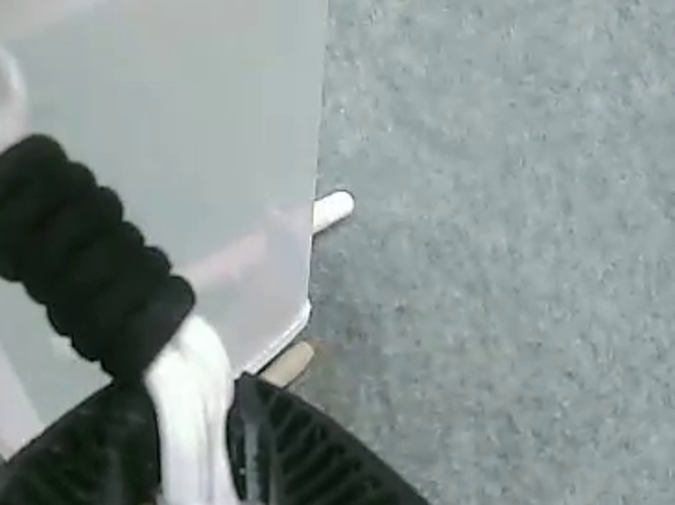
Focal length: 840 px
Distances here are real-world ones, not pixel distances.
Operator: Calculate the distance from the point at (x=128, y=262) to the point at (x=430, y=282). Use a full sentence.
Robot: The estimated distance from the point at (x=430, y=282) to the point at (x=128, y=262) is 27.2 centimeters.
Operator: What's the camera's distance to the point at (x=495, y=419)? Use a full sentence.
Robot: From where the picture was taken, the point at (x=495, y=419) is about 38.3 centimeters away.
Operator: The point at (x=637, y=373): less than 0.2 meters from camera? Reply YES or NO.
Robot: NO
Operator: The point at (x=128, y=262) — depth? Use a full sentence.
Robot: The point at (x=128, y=262) is at a depth of 12.2 centimeters.
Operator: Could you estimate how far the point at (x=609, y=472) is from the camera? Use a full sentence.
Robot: Seen from the camera, the point at (x=609, y=472) lies at a depth of 40.4 centimeters.
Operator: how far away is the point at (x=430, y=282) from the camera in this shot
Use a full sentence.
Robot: The point at (x=430, y=282) is at a depth of 38.5 centimeters.
